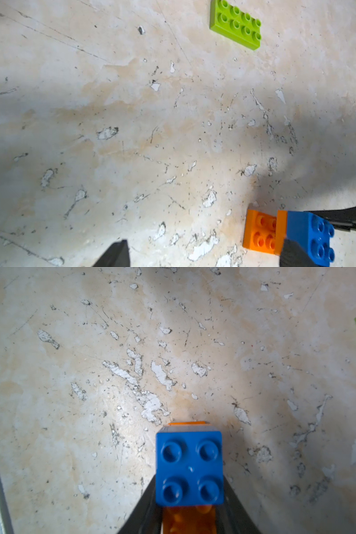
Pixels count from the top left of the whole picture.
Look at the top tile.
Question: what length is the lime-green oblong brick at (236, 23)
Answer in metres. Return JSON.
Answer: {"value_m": 0.07}

